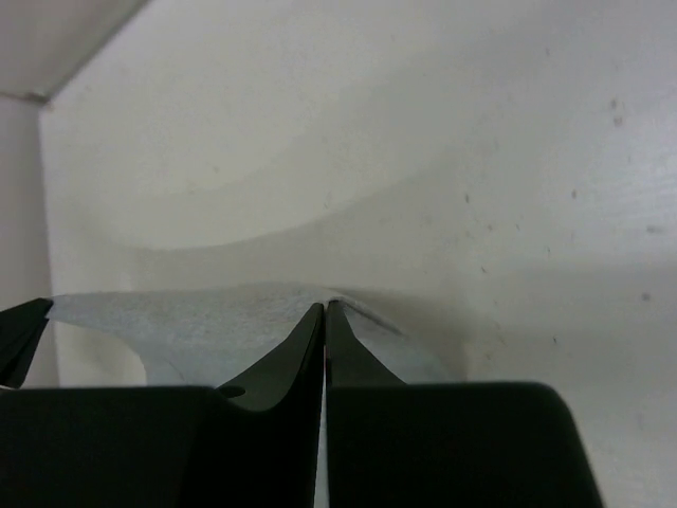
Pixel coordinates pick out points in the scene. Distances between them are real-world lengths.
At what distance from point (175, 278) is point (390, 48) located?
0.955ft

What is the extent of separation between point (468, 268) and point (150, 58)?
386 millimetres

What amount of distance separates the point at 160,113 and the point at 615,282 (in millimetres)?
409

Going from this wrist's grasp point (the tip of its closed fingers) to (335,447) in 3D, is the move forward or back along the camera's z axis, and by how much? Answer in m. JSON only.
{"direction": "back", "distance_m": 0.118}

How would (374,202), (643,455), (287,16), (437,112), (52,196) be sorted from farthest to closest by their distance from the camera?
(52,196), (287,16), (374,202), (437,112), (643,455)

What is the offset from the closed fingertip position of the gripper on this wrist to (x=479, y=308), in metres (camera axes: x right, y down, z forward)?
(0.080, 0.008, 0.074)

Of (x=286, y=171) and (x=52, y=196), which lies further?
(x=52, y=196)

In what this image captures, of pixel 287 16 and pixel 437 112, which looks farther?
pixel 287 16

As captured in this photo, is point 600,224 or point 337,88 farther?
point 337,88

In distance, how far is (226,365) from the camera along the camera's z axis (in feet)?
1.146

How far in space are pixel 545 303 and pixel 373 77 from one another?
0.539ft

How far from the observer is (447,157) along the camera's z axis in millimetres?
229

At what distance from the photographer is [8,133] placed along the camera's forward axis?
674 mm

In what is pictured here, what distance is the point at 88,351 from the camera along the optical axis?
56.0 centimetres

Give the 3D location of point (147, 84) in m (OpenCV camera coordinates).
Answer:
(-0.199, -0.179, 0.426)

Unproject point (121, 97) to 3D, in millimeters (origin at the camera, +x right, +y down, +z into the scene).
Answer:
(-247, -180, 464)

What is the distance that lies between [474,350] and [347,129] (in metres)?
0.157

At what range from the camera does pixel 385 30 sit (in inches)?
9.81

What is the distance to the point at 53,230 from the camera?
0.622 meters

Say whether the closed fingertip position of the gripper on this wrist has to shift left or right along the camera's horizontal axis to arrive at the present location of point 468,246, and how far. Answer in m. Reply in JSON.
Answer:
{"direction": "right", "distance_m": 0.074}

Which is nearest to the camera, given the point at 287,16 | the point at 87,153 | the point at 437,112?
the point at 437,112

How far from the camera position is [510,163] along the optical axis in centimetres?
20.9

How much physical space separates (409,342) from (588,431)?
0.323 feet

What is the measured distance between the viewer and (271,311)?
31.9cm

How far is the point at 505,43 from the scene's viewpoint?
0.681ft

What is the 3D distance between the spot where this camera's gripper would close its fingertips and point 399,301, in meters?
0.112

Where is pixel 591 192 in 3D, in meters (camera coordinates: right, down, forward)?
(0.115, -0.030, 0.188)
